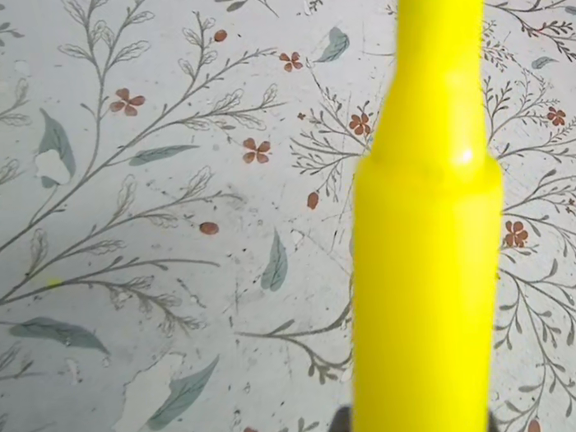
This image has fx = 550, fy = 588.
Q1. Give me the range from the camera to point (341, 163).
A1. About 28.9 cm.

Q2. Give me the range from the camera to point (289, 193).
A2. About 28.0 cm.

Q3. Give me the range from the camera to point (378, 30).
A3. About 32.1 cm.

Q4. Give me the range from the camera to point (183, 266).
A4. About 26.2 cm.

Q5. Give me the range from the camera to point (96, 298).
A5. About 25.4 cm.

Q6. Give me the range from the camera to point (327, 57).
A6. About 30.8 cm.

